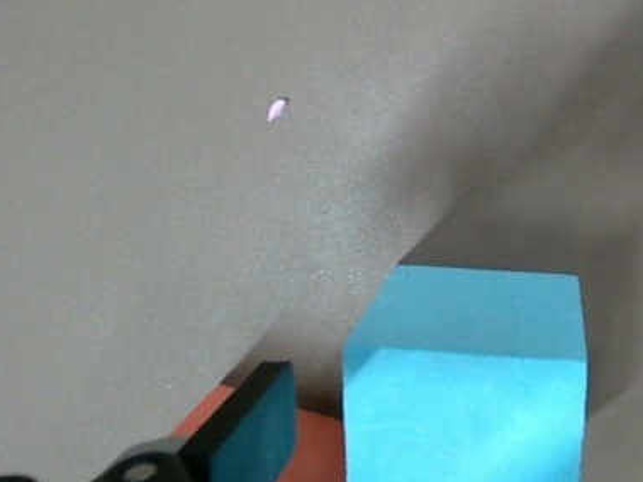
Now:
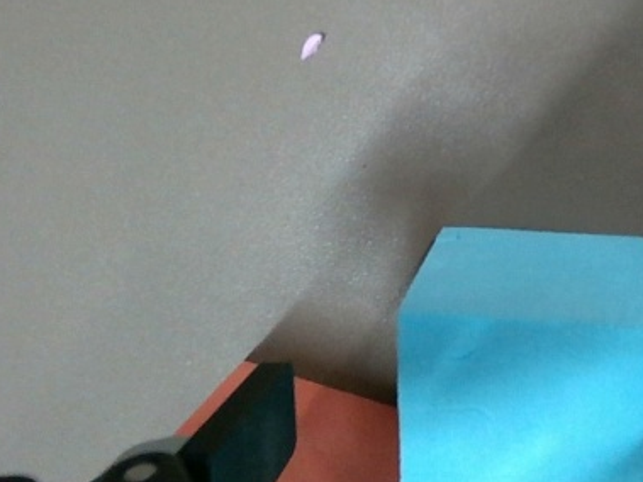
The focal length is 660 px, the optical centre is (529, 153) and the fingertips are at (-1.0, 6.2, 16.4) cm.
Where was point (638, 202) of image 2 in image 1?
[569, 242]
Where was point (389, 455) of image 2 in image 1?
[338, 467]
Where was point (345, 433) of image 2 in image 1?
[304, 448]
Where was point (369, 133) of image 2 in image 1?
[327, 184]
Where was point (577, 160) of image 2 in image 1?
[513, 206]
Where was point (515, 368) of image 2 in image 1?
[442, 393]
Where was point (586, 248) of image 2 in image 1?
[515, 285]
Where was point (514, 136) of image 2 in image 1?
[457, 186]
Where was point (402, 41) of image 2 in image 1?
[356, 105]
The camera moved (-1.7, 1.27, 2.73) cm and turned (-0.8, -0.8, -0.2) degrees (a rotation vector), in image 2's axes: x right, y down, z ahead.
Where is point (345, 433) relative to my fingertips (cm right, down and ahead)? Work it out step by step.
Match in image 1: (304, 448)
Lens distortion: small
Corrected for the turn = (304, 448) rotated by (0.8, 0.8, 0.2) degrees = (315, 435)
Parallax in x = 315 - 345 = -30 px
Pixels from centre = 315 - 529 = -214 px
Depth = (focal length * move right - pixels from centre * move ahead) / parallax = (660 * (-1.7) - (-214) * 2.73) / (-30) = (-1122 - (-584.22)) / (-30) = -537.78 / (-30) = 17.9 cm
Right of the camera = (x - centre x) * depth / focal length = (345 - 529) * 17.9 / 660 = -5.0 cm
Down from the camera = (y - centre y) * depth / focal length = (433 - 153) * 17.9 / 660 = 7.6 cm
From the fingertips = (right, down, depth) - fingertips = (-5.0, 7.6, 17.9) - (-1.0, 6.2, 16.4) = (-4.0, 1.4, 1.5) cm
Between the fingers? maybe
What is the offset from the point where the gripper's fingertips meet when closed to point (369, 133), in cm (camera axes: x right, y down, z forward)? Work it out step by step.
Match in image 1: (327, 184)
Lens distortion: small
Corrected for the turn = (327, 184) rotated by (0.8, 0.8, 0.2) degrees = (337, 174)
Parallax in y = 174 - 133 = 41 px
Pixels from centre = 174 - 153 = 21 px
Depth = (focal length * move down - pixels from centre * move ahead) / parallax = (660 * 1.27 - 21 * 2.73) / 41 = (838.2 - 57.33) / 41 = 780.87 / 41 = 19.0 cm
Right of the camera = (x - centre x) * depth / focal length = (369 - 529) * 19.0 / 660 = -4.6 cm
Down from the camera = (y - centre y) * depth / focal length = (133 - 153) * 19.0 / 660 = -0.6 cm
From the fingertips = (right, down, depth) - fingertips = (-4.6, -0.6, 19.0) - (-1.0, 6.2, 16.4) = (-3.6, -6.8, 2.6) cm
Between the fingers? no
